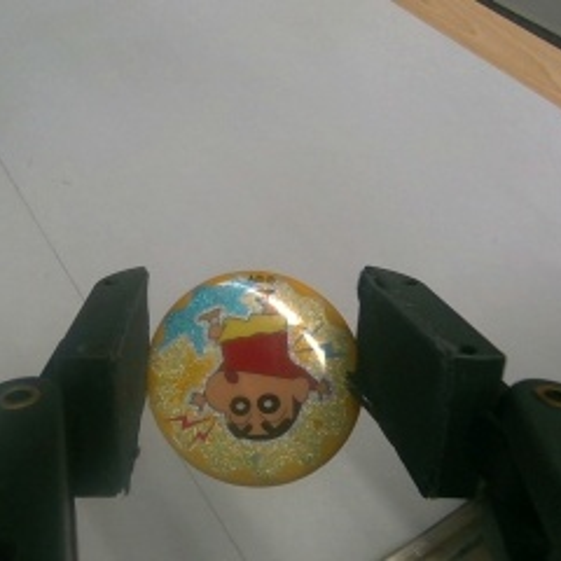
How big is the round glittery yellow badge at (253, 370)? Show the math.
Physical span ≈ 3.6 cm
Opposite edges: (253, 272), (253, 485)
Span in pixels = 485 − 272 = 213 px
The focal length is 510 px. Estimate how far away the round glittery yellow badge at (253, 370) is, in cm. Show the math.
Depth = focal length × physical span / span in pixels = 510 × 3.6 / 213 = 8.6 cm
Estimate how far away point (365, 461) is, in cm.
18.2
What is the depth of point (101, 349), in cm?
7.1
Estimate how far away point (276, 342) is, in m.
0.09
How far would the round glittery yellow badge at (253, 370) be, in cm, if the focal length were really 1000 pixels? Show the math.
Depth = focal length × physical span / span in pixels = 1000 × 3.6 / 213 = 16.9 cm
